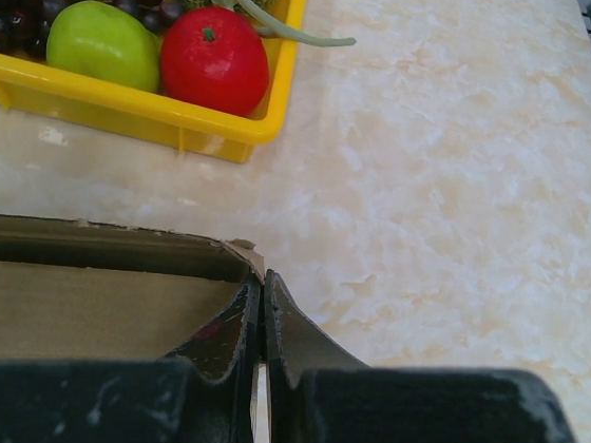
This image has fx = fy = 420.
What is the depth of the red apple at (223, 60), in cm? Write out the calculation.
True size ≈ 7.3 cm
Edges: (163, 44), (268, 72)
Size in the image = sqrt((268 - 163)^2 + (72 - 44)^2) = 109 px
Depth = focal length * true size / size in the image = 420 * 7.3 / 109 = 28.1 cm
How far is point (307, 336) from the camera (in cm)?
8.9
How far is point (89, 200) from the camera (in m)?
0.284
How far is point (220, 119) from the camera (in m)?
0.257
